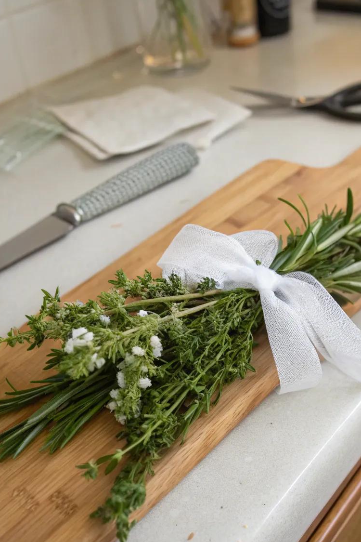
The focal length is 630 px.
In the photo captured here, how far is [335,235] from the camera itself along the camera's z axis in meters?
0.56

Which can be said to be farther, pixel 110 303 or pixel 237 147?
pixel 237 147

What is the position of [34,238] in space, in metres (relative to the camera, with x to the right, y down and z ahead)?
(-0.16, -0.04, 0.70)

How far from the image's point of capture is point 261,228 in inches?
25.2

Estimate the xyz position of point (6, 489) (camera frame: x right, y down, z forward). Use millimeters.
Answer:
(-115, 146, 424)

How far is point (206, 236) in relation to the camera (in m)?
0.52

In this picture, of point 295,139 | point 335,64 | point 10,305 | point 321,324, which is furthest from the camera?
point 335,64

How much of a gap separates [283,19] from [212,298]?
34.3 inches

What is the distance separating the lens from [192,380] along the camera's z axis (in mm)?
439

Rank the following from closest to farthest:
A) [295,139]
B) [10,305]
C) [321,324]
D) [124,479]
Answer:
[124,479]
[321,324]
[10,305]
[295,139]

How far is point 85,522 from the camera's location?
397mm

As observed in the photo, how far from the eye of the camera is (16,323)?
612 mm

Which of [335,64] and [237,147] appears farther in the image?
[335,64]

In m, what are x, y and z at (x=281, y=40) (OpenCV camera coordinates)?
(0.19, -0.44, 1.20)

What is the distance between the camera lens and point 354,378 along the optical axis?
50 cm

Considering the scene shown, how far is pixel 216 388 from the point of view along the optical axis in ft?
1.56

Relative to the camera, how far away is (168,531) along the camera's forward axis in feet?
1.36

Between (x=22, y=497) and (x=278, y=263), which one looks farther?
(x=278, y=263)

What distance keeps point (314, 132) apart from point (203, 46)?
359 mm

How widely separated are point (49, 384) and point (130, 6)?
92 centimetres

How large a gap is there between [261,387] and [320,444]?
0.19 ft

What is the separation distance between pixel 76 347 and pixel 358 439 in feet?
0.76

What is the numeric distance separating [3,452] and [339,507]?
28 centimetres
